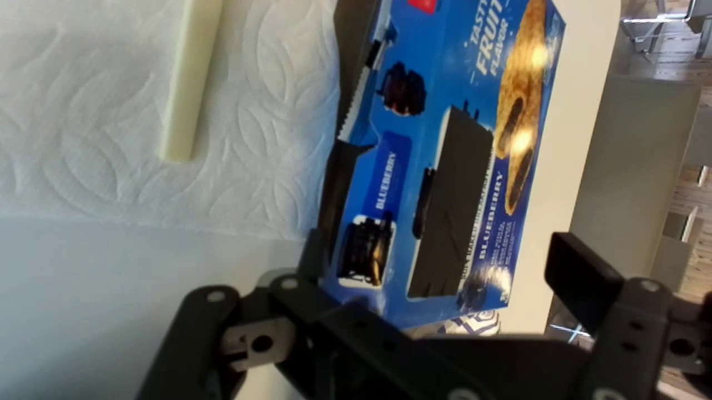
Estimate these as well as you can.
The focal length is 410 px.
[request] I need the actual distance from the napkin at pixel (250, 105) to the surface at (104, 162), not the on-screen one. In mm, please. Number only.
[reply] 56
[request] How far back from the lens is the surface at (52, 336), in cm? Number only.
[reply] 12.8
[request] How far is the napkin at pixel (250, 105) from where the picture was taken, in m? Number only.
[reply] 0.160
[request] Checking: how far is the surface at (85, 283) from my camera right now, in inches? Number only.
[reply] 5.2
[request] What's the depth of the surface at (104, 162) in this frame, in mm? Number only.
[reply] 127
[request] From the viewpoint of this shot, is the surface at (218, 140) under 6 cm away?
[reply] no
